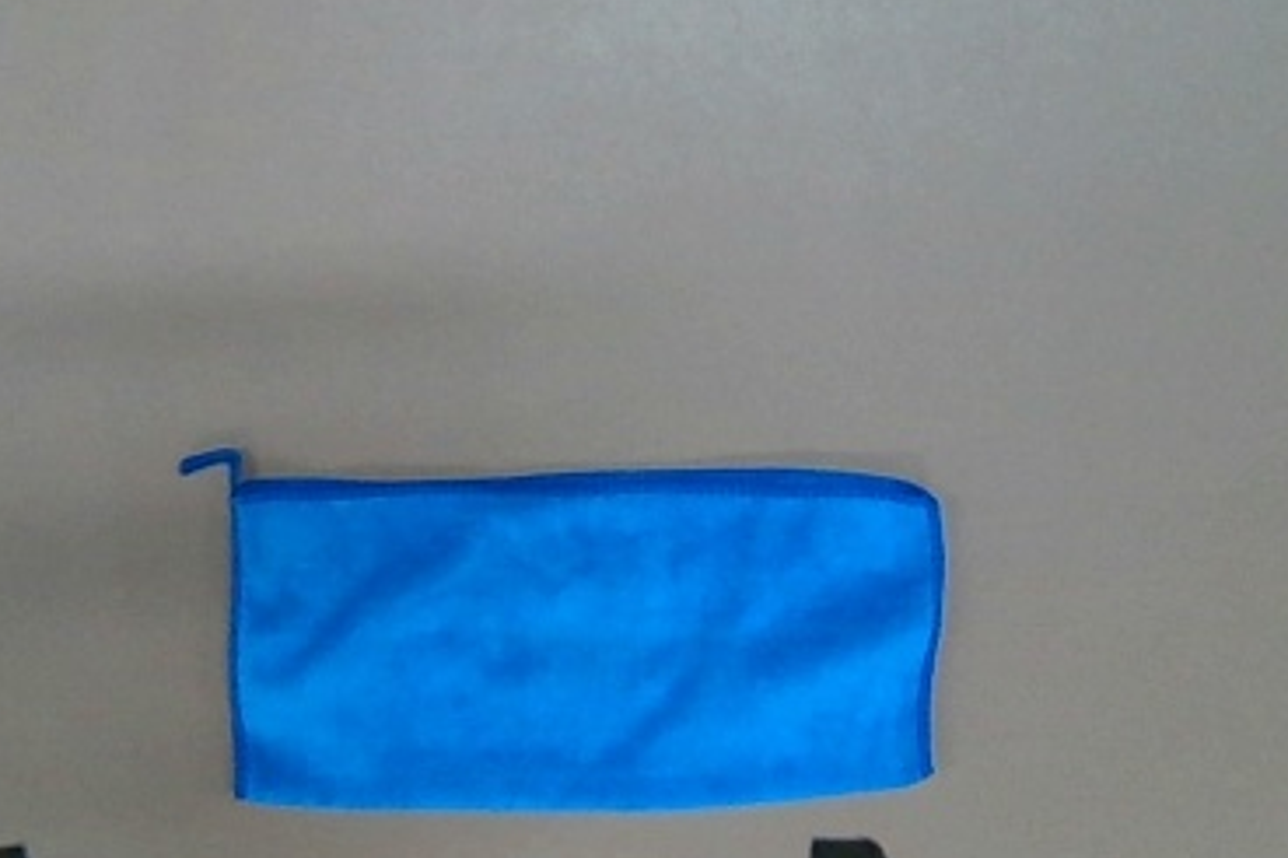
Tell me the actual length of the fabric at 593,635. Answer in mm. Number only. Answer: 299
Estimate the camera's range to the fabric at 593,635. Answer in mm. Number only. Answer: 576
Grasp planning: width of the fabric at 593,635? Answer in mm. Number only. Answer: 150
